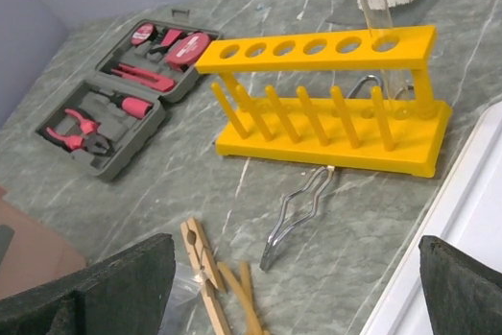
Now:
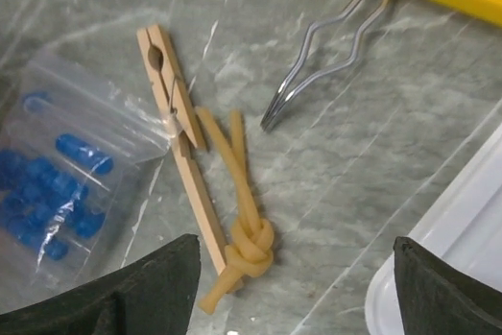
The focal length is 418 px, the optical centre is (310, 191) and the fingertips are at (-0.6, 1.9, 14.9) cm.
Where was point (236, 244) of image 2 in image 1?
out of view
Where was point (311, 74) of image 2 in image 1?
[289, 226]
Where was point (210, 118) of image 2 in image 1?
[227, 269]
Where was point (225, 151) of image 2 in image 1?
[237, 288]
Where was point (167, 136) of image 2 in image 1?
[198, 284]
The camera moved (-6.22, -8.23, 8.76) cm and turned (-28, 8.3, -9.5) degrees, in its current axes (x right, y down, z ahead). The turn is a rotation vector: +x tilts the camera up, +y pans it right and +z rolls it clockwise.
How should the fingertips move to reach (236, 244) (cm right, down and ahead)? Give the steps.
In image 1: out of view, so can't triangulate
Depth by eye ≈ 23.4 cm
Right of the camera = (x − centre x) × depth / focal length = (236 − 310) × 23.4 / 418 = -4.1 cm
Down from the camera = (y − centre y) × depth / focal length = (244 − 191) × 23.4 / 418 = 3.0 cm
Offset = (right, down, depth) − fingertips = (-4.1, 3.0, 23.4) − (-0.6, 1.9, 14.9) = (-3.5, 1.1, 8.5) cm
Between the fingers? no
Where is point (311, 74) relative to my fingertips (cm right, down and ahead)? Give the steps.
In image 1: (289, 226)
Lens distortion: small
Without the rotation = (289, 226) rotated by (28, -8.3, 9.5) degrees = (234, 1)
Disparity in x = 234 − 311 = -77 px
Pixels from centre = 234 − 310 = -76 px
Depth = (focal length × move right − pixels from centre × move ahead) / disparity = (418 × (-6.22) − (-76) × 8.76) / (-77) = (-2599.96 − (-665.76)) / (-77) = -1934.2 / (-77) = 25.1 cm
Right of the camera = (x − centre x) × depth / focal length = (311 − 310) × 25.1 / 418 = 0.1 cm
Down from the camera = (y − centre y) × depth / focal length = (74 − 191) × 25.1 / 418 = -7.0 cm
Offset = (right, down, depth) − fingertips = (0.1, -7.0, 25.1) − (-0.6, 1.9, 14.9) = (0.7, -8.9, 10.2) cm
Between the fingers? no
